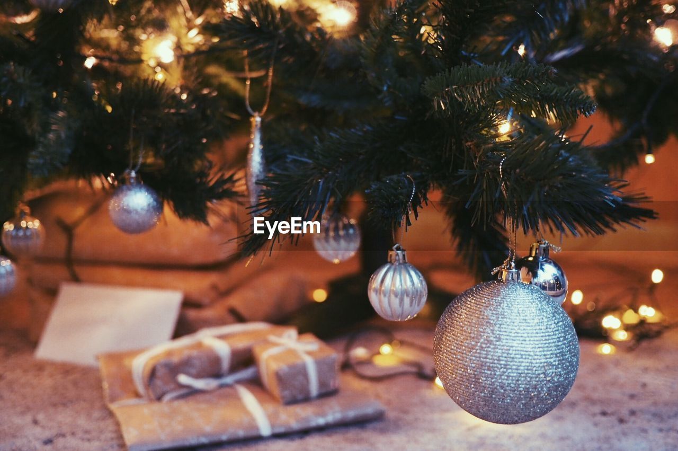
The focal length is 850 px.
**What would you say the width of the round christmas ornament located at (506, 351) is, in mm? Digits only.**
80

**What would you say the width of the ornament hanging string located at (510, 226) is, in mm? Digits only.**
5

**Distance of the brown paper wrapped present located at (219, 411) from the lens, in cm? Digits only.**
67.1

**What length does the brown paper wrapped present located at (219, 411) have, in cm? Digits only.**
21.6

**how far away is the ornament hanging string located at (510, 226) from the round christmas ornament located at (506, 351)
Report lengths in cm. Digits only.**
7.2

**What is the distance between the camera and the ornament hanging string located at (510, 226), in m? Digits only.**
0.486

